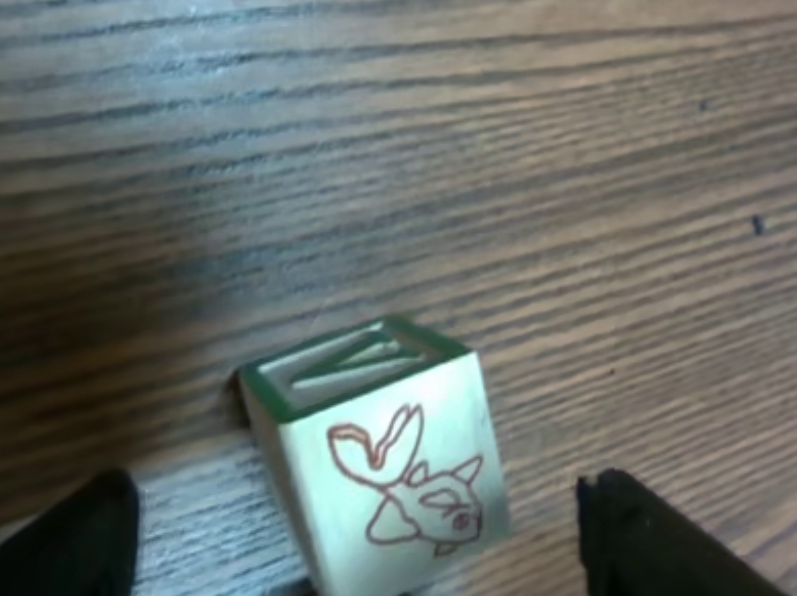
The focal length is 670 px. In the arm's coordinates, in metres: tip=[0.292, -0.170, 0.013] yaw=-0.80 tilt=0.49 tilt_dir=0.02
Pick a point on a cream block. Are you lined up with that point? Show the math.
Cream block: pixel (384, 484)
Where the gripper would land: (347, 505)
Offset right in the image ~ 0.003 m
Offset up in the image ~ 0.006 m
Image right, in the arm's axes = (cos(yaw), sin(yaw)) = (cos(-0.80), sin(-0.80)) = (0.697, -0.717)
Image up, in the arm's axes = (-sin(yaw), cos(yaw)) = (0.717, 0.697)
Move = offset right * image right + offset up * image up = 0.003 * (0.697, -0.717) + 0.006 * (0.717, 0.697) = (0.006, 0.002) m
Goal = tip + move = (0.292, -0.170) + (0.006, 0.002) = (0.298, -0.168) m
Distance to move = sqrt(0.006**2 + 0.002**2) = 0.006 m
Lined up (within 0.02 m)? 0.006 < 0.02, so yes
